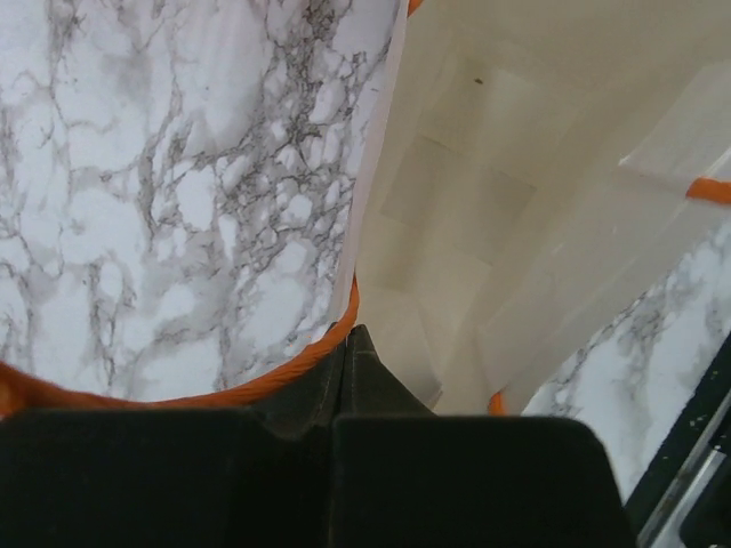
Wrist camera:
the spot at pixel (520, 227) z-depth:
38 centimetres
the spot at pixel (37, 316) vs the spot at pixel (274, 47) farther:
The spot at pixel (37, 316)
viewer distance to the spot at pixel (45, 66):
41 centimetres
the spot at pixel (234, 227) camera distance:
40 centimetres
